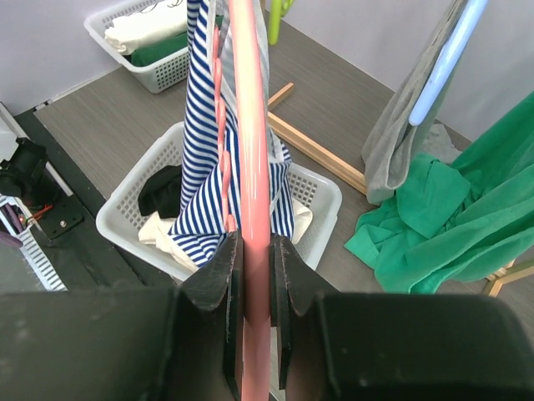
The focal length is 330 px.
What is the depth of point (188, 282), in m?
0.087
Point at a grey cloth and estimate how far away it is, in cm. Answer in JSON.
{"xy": [394, 142], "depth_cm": 40.8}
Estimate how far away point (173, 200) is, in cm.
56.8
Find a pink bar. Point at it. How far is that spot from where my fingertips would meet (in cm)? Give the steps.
Where the fingertips would meet: pixel (262, 239), depth ≈ 14.9 cm
Pink bar: pixel (254, 217), depth ≈ 12.9 cm
Forward = object depth − fingertip depth = 12.9 − 14.9 = -2.0 cm
Right of the fingertips ≈ -0.2 cm
Down from the fingertips ≈ -1.1 cm
Total distance = √(forward² + right² + down²) = √((-2.0)² + (-0.2)² + (-1.1)²) = 2.3 cm
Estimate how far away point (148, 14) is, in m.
0.771
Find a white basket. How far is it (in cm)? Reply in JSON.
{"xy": [119, 219], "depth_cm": 55.2}
